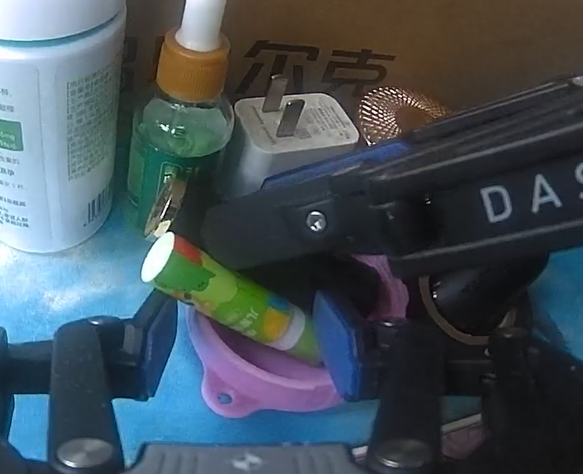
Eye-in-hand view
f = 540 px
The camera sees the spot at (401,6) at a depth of 200 mm.
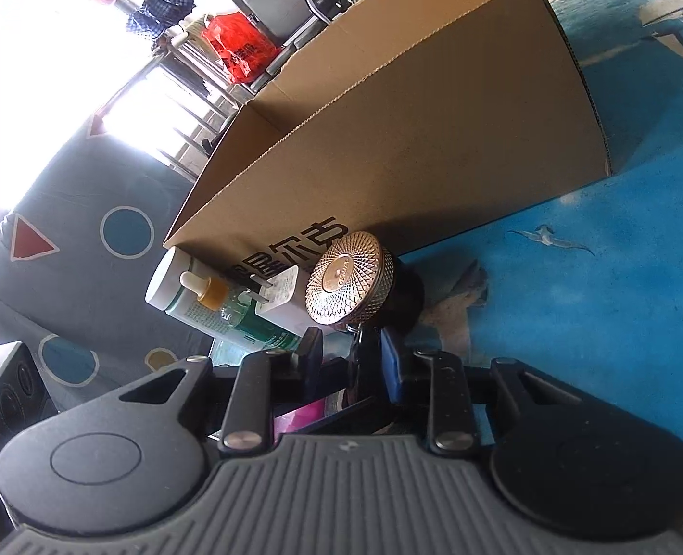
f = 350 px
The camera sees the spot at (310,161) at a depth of 177 mm.
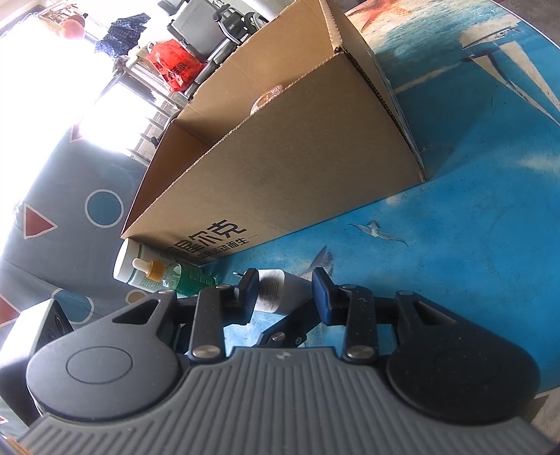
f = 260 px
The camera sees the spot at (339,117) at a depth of 125 mm.
